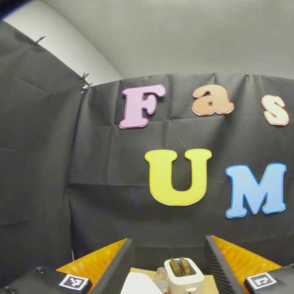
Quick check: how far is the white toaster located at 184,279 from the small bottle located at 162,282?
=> 9.0 centimeters
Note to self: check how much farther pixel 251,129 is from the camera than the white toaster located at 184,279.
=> 38.4 centimeters
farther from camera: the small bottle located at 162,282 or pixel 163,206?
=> Pixel 163,206
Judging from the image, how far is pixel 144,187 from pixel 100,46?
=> 281.1 centimeters
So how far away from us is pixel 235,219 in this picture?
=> 71.8 centimeters
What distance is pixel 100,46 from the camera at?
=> 233.7 centimeters
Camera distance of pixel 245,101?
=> 88.2 centimeters
